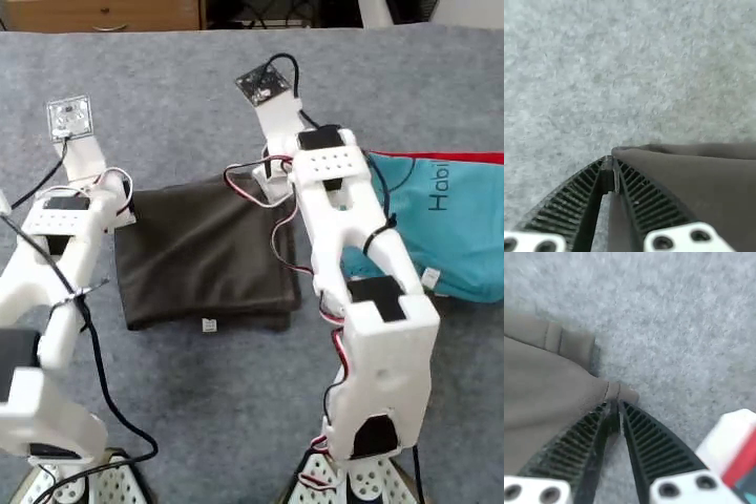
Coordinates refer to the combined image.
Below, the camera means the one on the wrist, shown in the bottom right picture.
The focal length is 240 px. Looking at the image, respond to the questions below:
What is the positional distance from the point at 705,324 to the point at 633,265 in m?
0.056

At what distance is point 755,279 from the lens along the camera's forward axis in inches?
5.80

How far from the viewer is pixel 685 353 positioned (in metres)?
0.149

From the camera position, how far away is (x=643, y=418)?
11.6 cm

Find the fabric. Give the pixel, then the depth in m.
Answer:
(529,384), 0.132 m

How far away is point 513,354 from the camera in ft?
0.414

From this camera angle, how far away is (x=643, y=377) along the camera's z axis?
5.85 inches

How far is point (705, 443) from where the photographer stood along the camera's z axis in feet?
0.500

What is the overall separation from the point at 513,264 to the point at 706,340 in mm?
121

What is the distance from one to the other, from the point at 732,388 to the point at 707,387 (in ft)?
0.055

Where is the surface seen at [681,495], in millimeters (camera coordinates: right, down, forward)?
(15, 35, 71)

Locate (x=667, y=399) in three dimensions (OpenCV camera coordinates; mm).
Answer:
(24, 14, 152)

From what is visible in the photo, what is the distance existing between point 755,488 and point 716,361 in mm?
74

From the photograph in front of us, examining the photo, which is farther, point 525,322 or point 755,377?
point 755,377

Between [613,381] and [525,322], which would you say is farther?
[613,381]

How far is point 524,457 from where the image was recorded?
141 mm

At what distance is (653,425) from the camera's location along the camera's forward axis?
0.109 m
